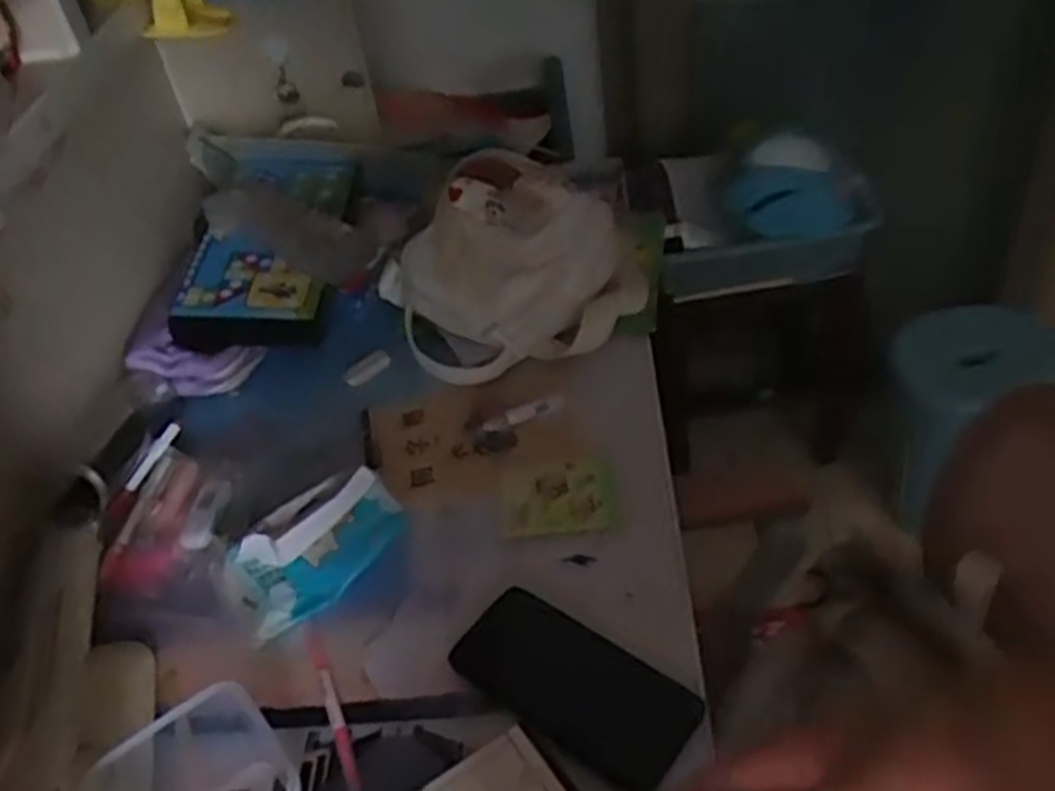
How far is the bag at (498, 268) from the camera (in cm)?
94.7
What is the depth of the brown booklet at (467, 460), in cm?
83.8
